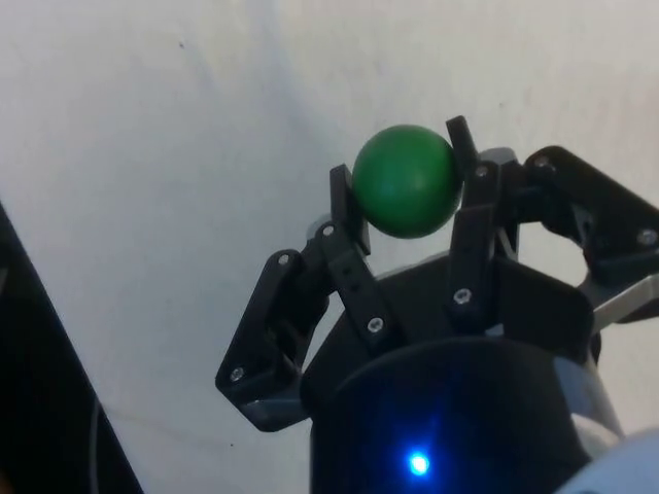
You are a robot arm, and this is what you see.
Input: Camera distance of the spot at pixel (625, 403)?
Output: 0.568 m.
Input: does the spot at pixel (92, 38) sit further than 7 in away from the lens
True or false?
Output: True.
